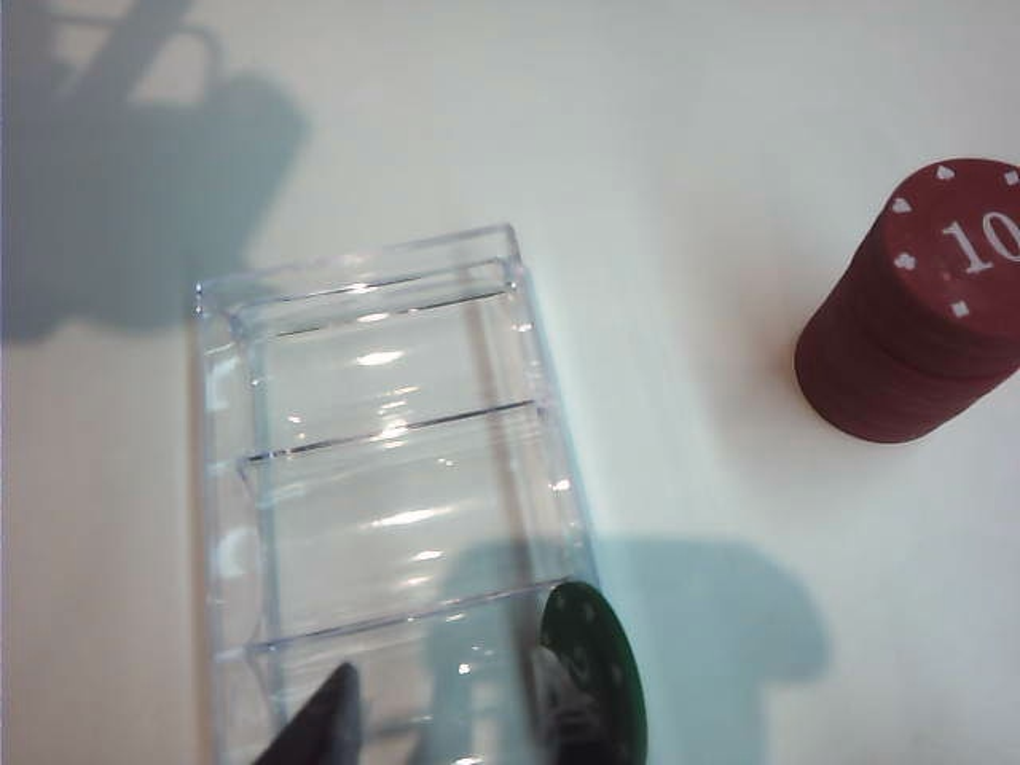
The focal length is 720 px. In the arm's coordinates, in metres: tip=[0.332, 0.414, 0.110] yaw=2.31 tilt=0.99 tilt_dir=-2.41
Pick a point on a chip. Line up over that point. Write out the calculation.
Chip: pixel (593, 668)
Going straight down, the gripper lands at: (477, 683)
Error right in the image ≈ 0.022 m
Error up in the image ≈ 0.002 m
Image right, in the arm's axes = (cos(yaw), sin(yaw)) = (cos(2.31), sin(2.31)) = (-0.674, 0.739)
Image up, in the arm's axes = (-sin(yaw), cos(yaw)) = (-0.739, -0.674)
Move = error right × image right + error up × image up = 0.022 × (-0.674, 0.739) + 0.002 × (-0.739, -0.674) = (-0.016, 0.015) m
Target = tip + move = (0.332, 0.414) + (-0.016, 0.015) = (0.316, 0.429) m
Length of the move = √((-0.016)² + 0.015²) = 0.022 m
Lined up to begin with (within 0.02 m)? 0.022 ≥ 0.02, so no
